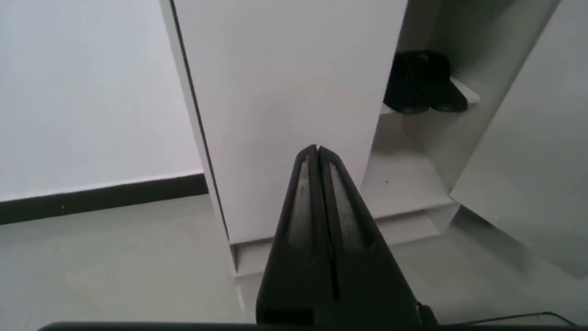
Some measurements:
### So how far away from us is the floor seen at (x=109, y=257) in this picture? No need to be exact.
About 754 mm.

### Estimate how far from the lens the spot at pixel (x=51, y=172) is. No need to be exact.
About 752 mm.

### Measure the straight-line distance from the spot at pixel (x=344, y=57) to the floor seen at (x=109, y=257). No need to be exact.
About 742 mm.

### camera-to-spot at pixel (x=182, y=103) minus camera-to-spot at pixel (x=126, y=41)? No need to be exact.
About 117 mm.

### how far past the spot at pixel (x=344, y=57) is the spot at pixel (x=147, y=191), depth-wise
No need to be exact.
About 430 mm.

